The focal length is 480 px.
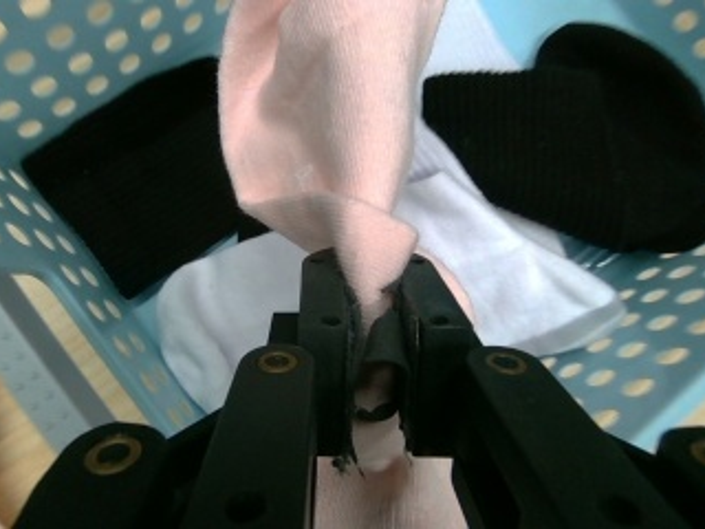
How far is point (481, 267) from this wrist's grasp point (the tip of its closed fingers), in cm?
8.3

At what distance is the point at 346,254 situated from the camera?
9.7 centimetres

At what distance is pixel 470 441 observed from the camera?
7.7cm

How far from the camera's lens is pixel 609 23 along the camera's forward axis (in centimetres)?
23.8

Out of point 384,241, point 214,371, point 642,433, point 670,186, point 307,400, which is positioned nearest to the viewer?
point 307,400

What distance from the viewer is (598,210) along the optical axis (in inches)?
7.28

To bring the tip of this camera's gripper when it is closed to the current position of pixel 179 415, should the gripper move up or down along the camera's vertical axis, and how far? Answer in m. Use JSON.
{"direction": "down", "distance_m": 0.044}

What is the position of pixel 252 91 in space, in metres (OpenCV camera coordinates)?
(-0.027, -0.046, 0.125)

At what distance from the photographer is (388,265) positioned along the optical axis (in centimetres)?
9.8

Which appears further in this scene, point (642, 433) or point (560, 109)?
point (560, 109)

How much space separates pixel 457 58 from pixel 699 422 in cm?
20.2

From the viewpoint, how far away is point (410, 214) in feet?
0.577

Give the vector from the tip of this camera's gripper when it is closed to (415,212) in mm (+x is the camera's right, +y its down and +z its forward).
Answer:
(20, -26, 61)

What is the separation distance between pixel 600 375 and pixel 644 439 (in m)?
0.035

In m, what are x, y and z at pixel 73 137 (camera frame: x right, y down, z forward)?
(-0.112, -0.051, 0.184)

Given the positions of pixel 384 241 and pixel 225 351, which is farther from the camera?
pixel 225 351

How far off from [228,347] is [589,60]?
20.0 centimetres

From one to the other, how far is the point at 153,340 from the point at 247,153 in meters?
0.099

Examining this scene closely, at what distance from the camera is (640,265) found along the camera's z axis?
21.5 centimetres

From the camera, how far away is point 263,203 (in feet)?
0.398

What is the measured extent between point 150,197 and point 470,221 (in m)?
0.125

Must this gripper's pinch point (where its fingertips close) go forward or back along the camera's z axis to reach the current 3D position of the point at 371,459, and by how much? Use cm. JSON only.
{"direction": "back", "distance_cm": 1.9}

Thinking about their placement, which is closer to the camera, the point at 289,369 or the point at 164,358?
the point at 289,369

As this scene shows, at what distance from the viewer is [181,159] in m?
0.193

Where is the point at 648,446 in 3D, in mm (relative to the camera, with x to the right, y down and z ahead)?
(80, 49, 134)

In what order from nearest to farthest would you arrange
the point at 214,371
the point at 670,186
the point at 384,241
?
the point at 384,241 < the point at 214,371 < the point at 670,186

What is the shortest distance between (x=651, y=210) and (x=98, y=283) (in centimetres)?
21.8
